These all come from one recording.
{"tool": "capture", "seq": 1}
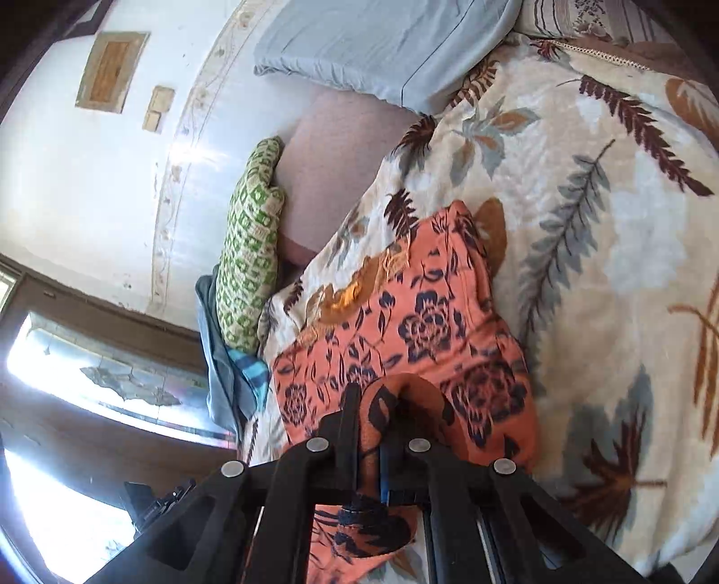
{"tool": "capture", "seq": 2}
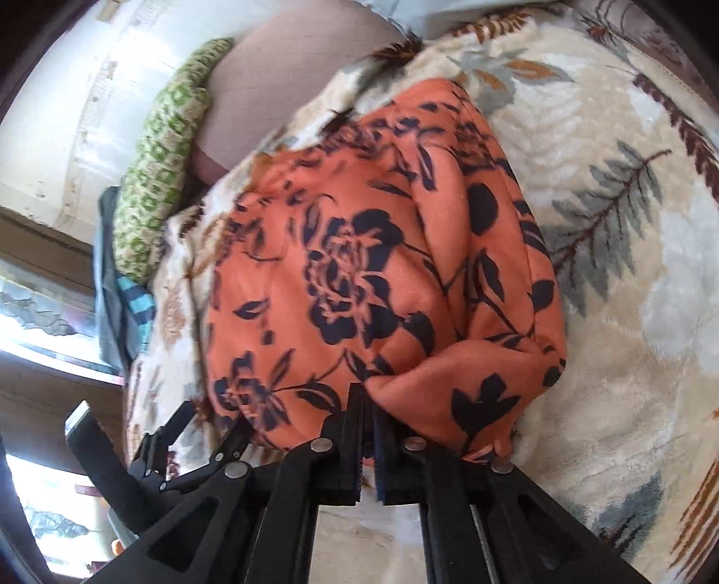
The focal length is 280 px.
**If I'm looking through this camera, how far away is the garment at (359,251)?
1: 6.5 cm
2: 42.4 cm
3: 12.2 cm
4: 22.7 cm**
3

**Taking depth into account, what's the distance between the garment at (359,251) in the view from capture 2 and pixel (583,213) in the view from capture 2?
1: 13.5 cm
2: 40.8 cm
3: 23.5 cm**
1

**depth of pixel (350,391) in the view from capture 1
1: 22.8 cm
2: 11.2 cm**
2

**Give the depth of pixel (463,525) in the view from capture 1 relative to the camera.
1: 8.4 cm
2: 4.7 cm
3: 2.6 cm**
2

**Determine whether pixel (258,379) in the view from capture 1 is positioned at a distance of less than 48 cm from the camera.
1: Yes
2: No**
2

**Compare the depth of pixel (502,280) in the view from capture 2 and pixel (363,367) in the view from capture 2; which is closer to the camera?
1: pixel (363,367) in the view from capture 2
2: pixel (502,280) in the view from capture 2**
2

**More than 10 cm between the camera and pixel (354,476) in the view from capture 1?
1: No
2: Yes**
1

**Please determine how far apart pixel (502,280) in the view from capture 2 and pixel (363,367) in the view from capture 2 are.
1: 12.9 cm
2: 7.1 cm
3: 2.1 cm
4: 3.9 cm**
2

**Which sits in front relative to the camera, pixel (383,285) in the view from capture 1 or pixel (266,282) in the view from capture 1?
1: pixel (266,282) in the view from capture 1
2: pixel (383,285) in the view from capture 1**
2

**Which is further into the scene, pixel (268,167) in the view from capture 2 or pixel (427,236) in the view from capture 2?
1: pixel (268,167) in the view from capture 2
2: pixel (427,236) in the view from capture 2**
1

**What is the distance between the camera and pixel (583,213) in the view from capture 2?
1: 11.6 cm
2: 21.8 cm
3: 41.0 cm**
1

